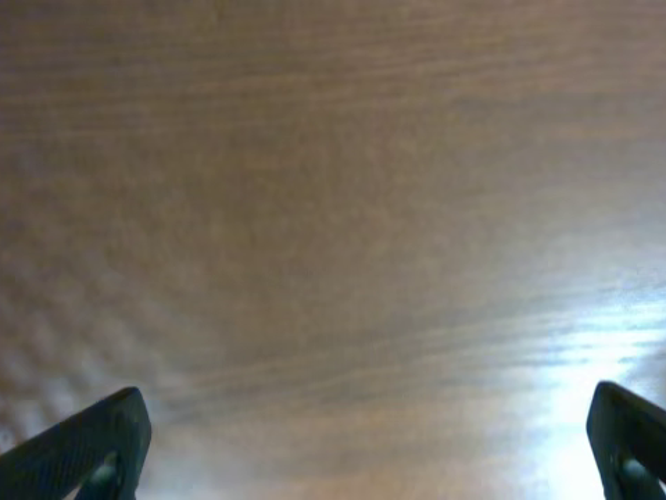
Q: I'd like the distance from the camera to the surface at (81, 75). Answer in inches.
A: 9.5
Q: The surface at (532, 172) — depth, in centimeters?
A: 24.2
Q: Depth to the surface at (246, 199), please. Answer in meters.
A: 0.252
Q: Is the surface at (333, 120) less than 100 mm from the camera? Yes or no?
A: no
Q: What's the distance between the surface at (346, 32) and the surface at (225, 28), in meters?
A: 0.061
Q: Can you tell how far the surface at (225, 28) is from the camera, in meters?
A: 0.234
